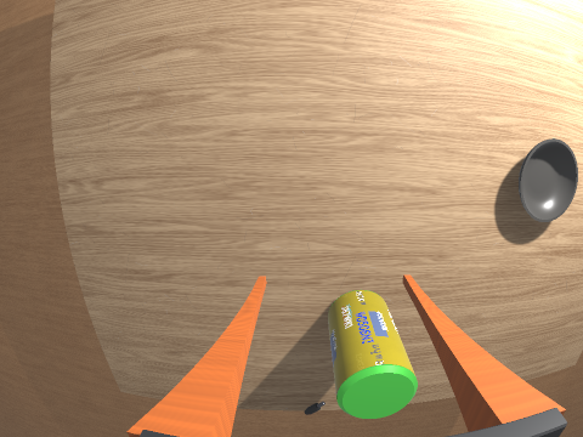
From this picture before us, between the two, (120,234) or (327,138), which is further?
(120,234)

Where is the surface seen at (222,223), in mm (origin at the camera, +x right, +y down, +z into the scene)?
(-67, 5, 310)

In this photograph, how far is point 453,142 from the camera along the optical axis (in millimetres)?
277

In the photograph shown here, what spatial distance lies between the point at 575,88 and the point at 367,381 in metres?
0.38

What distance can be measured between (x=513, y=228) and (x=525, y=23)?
0.23 m

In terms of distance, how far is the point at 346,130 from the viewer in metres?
0.28

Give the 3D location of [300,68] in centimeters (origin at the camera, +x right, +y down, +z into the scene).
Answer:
(0.7, -13.2, 26.3)

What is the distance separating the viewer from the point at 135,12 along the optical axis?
0.812ft

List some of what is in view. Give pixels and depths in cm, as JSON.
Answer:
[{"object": "can", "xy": [368, 357], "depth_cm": 22.5}, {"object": "bowl", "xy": [548, 180], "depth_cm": 27.7}, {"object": "plug", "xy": [313, 408], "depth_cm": 37.4}]

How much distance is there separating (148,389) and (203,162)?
1.109 ft

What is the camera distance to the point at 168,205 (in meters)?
0.31

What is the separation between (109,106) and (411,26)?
30.0 cm

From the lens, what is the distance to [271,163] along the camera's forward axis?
29.0cm

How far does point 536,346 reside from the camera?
1.157 ft

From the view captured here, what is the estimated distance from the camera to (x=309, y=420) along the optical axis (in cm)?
121.3

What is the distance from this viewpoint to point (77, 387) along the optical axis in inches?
49.35

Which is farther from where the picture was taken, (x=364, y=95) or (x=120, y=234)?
(x=120, y=234)

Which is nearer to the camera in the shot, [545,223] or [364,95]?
[364,95]
